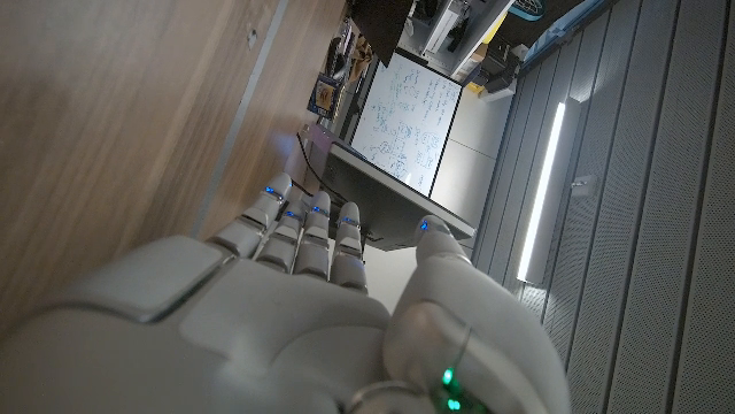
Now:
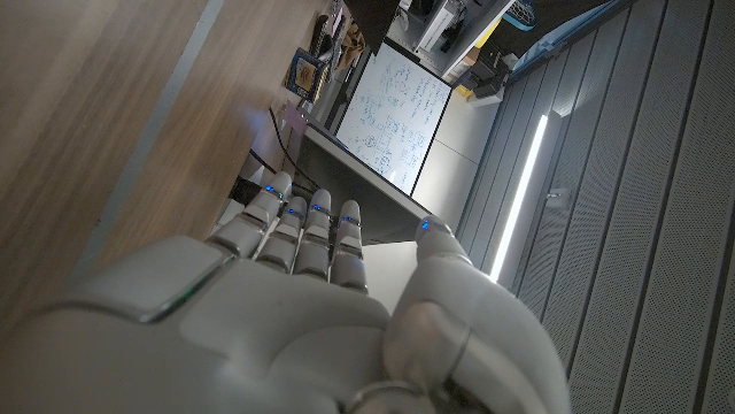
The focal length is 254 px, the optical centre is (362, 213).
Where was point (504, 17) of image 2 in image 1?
[510, 10]
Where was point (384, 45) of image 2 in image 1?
[394, 55]
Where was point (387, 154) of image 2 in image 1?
[402, 159]
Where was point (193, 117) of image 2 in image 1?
[245, 152]
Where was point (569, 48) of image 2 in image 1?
[581, 32]
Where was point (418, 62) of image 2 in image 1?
[426, 65]
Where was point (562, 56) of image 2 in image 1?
[575, 41]
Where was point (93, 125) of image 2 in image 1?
[186, 173]
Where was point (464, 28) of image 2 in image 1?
[470, 25]
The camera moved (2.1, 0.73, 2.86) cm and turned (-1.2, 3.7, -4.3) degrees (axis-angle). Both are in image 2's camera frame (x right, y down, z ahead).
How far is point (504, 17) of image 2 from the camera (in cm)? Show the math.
Match in image 1: (510, 10)
Lens distortion: small, but non-square pixels can throw off triangulation
Depth ≈ 185.3 cm
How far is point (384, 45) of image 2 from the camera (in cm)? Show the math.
Match in image 1: (394, 55)
Lens distortion: small, but non-square pixels can throw off triangulation
Depth ≈ 212.2 cm
